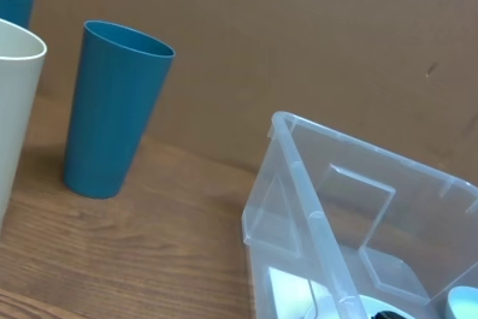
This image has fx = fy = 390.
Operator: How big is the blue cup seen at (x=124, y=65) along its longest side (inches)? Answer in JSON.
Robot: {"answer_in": 7.1}
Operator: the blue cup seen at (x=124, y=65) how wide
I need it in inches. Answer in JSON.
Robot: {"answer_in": 2.9}
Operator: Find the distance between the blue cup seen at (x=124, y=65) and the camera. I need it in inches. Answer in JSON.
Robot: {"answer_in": 13.4}
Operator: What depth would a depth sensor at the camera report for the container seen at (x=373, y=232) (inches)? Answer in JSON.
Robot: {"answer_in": 20.1}
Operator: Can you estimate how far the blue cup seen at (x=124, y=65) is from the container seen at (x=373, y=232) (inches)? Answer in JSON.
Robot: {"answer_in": 15.2}
